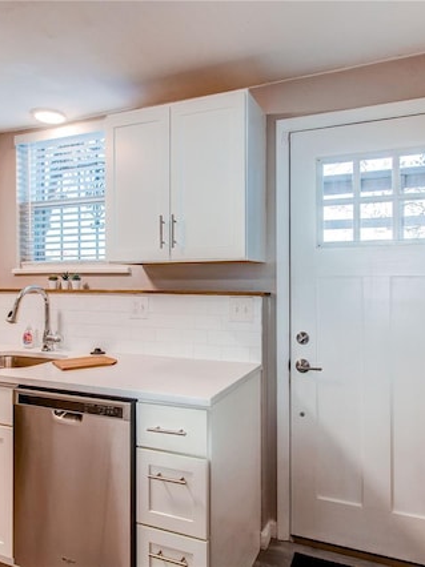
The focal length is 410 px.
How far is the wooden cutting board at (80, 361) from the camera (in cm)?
203.9
